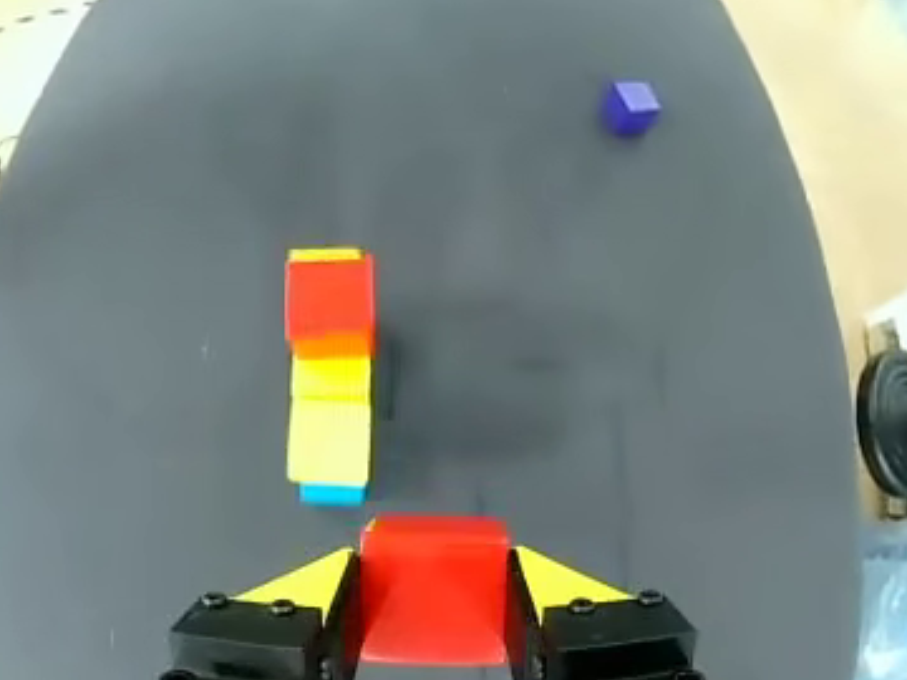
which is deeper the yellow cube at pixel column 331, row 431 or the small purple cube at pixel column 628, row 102 the small purple cube
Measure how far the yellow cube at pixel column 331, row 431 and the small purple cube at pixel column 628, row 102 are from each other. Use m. about 0.312 metres
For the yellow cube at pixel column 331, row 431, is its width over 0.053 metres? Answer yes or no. no
